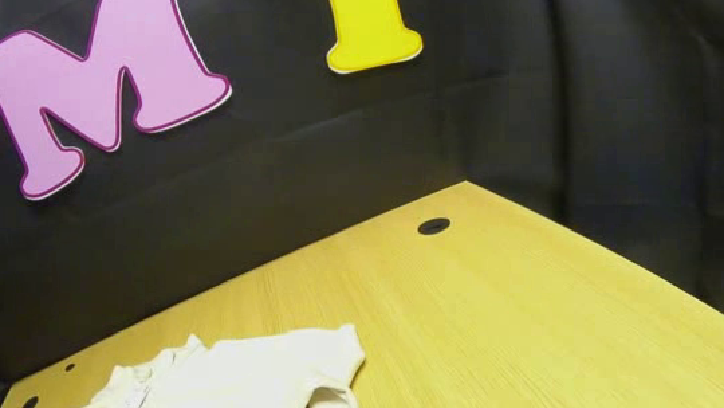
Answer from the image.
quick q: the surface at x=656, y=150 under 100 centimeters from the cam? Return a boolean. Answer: true
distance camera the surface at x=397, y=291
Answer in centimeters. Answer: about 55.2 centimeters
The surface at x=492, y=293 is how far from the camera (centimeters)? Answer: about 48.0 centimeters
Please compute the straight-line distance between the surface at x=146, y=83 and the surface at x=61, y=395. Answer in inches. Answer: about 24.0 inches
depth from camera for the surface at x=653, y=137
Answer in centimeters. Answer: about 62.6 centimeters
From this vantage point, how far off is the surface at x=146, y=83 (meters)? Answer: about 0.562 meters
